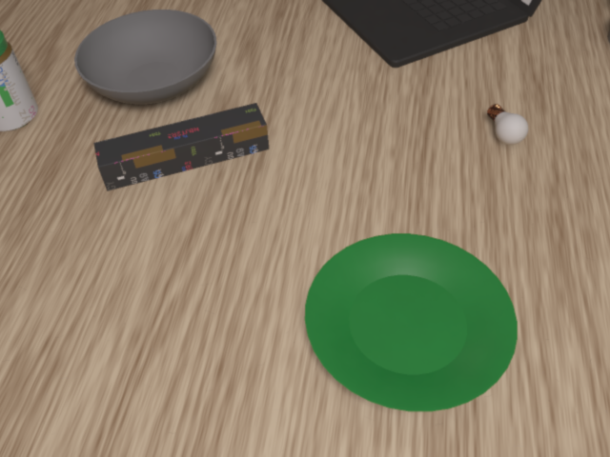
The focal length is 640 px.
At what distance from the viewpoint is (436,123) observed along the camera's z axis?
75.6 cm

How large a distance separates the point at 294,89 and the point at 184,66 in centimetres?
15.5

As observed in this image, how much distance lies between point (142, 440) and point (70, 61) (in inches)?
22.40

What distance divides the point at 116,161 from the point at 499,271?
409mm

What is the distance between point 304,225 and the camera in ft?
2.165

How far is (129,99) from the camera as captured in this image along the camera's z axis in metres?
0.748

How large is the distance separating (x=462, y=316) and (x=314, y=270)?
0.475 ft

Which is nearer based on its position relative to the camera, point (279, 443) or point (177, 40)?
point (279, 443)

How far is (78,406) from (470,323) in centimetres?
34.9

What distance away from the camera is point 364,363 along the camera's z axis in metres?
0.548

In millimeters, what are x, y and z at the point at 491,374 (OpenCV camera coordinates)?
(152, 120, 528)

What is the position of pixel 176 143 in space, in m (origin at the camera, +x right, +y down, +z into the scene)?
(-0.140, -0.093, 0.691)

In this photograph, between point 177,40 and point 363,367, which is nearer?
point 363,367

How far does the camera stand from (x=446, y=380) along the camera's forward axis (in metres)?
0.533

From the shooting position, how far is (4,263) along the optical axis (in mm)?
639

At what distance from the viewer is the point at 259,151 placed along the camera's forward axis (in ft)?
2.404

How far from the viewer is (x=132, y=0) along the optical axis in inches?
37.93

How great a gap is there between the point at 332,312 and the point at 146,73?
0.447 m

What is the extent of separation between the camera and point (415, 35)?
852 mm

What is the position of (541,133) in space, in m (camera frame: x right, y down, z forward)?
(0.270, -0.108, 0.738)
